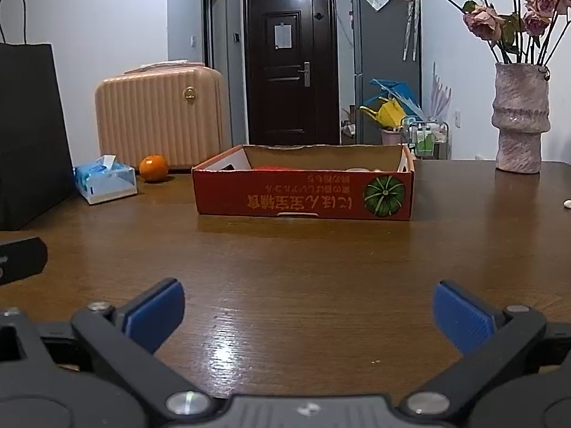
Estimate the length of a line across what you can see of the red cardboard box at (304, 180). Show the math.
Real size ≈ 32.5 cm
Edges: (192, 177), (414, 184)
Apparent size = √((414 − 192)² + (184 − 177)²) = 222 px
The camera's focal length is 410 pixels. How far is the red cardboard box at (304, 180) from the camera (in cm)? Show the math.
Distance from the camera = focal length × real size / apparent size = 410 × 32.5 / 222 = 60.0 cm
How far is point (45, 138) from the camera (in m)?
0.670
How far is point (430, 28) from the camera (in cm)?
281.6
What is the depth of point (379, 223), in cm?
56.5
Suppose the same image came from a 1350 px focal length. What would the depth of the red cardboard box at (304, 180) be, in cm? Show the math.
Distance from the camera = focal length × real size / apparent size = 1350 × 32.5 / 222 = 197.6 cm
